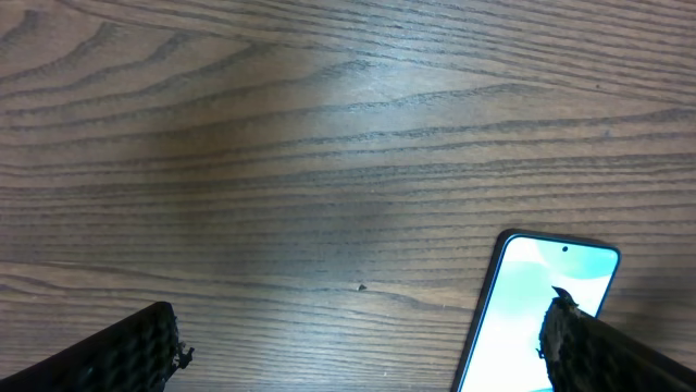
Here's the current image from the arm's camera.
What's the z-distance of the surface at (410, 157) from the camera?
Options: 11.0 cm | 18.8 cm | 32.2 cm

18.8 cm

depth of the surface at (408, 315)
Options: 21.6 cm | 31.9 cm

21.6 cm

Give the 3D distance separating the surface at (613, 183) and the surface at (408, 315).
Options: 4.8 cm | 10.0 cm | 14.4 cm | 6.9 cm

14.4 cm

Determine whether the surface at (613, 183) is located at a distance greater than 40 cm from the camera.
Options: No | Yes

No

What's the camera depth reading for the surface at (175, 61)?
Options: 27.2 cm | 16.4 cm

16.4 cm

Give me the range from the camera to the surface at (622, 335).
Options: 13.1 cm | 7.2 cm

7.2 cm

